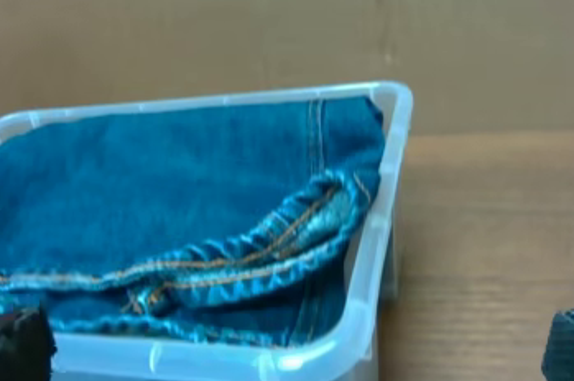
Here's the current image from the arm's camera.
The TCP must translate sideways to align with the jeans near [140, 217], by 3.8 inches to the left.
Projected onto the approach axis, the distance from the fingertips to the jeans near [140, 217] comes to 8.1 inches.
